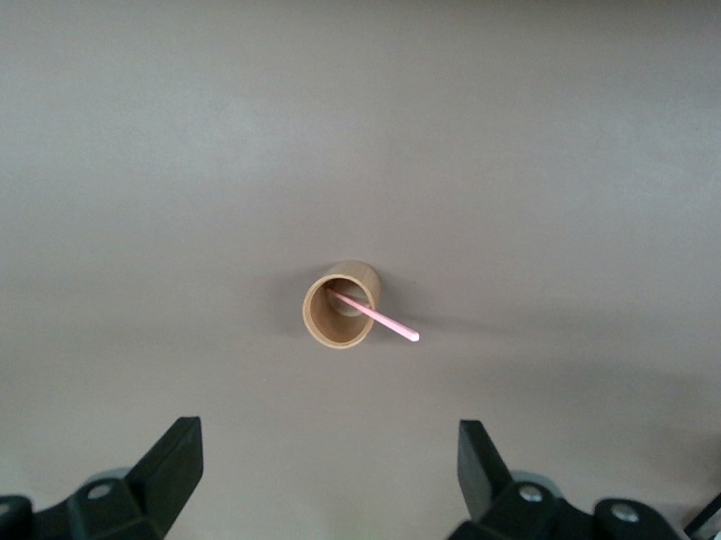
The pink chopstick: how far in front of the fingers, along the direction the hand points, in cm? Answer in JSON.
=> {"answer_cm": 27.0}
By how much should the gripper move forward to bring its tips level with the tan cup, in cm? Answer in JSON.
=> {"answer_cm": 36.7}
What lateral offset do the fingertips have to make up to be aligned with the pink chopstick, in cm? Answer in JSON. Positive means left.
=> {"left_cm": -3.9}
